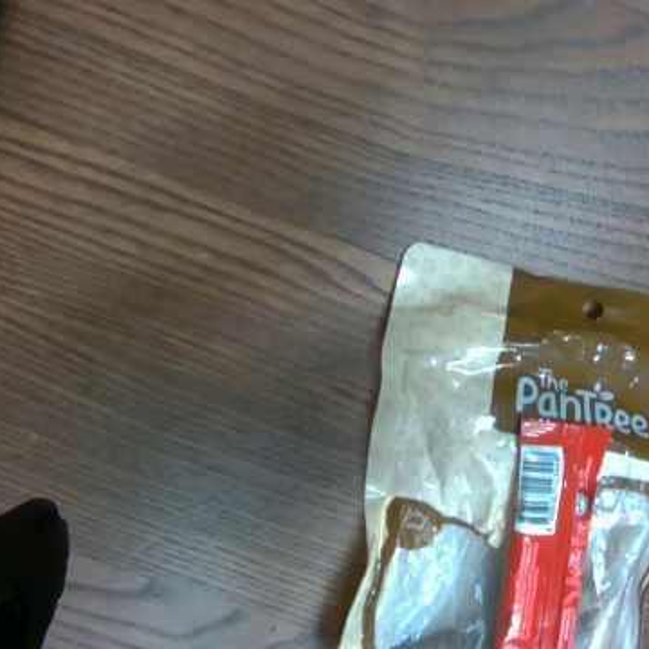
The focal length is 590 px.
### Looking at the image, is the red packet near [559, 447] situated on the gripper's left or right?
It's right for the red packet near [559, 447].

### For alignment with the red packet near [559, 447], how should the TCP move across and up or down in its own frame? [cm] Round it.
It's 7 centimetres right and 6 centimetres down in the gripper's frame.

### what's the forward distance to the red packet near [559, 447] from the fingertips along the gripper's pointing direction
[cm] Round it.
10 centimetres along the approach axis.

